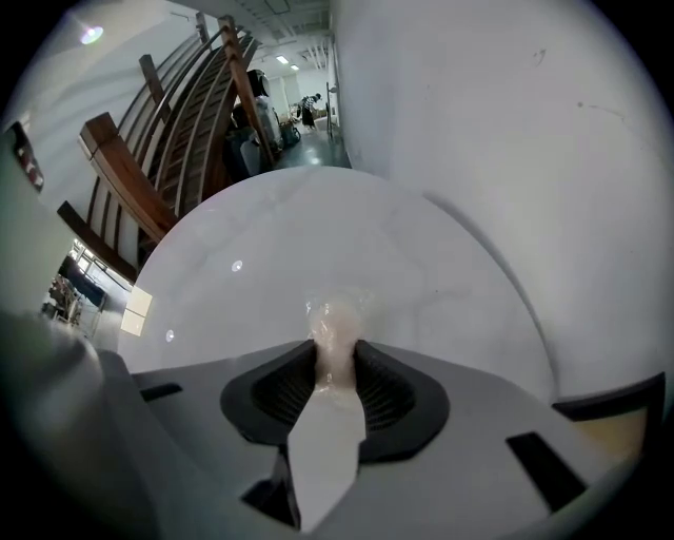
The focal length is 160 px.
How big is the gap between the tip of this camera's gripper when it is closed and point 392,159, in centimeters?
55.0

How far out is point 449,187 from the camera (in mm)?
208

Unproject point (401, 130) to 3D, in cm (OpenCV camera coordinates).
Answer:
(17.3, -35.9, 32.6)

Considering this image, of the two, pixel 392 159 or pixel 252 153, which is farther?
pixel 252 153

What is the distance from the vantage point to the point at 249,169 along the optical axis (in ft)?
5.54

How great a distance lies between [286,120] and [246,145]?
7.560 ft

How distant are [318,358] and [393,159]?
0.55 meters

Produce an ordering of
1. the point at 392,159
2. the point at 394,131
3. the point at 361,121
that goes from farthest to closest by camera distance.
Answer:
the point at 361,121
the point at 392,159
the point at 394,131

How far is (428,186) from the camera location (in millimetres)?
272

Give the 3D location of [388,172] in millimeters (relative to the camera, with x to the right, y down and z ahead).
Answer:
(186, -336, 508)

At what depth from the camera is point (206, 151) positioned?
3.621 feet

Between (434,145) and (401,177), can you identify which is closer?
(434,145)

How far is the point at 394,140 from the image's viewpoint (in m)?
0.39

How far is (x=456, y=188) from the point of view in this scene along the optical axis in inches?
7.56

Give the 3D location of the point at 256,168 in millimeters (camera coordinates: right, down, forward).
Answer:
(-1065, -1315, 1807)

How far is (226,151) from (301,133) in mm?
3192

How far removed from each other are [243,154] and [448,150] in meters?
2.22

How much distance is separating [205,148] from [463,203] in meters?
2.03

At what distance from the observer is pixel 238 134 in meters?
1.40

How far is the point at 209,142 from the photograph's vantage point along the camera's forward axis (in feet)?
3.62

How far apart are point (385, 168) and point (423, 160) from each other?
29.7 cm

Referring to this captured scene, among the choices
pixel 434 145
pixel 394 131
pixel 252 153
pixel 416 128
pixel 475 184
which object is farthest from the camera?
pixel 252 153

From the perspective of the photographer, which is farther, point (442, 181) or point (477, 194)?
point (442, 181)

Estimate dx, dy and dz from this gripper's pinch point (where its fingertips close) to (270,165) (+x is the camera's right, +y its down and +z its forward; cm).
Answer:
(-105.3, -168.4, 210.1)

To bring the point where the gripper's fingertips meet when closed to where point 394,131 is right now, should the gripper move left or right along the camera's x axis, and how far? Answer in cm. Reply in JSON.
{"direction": "right", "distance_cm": 18.0}

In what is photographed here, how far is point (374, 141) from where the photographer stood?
60.5cm
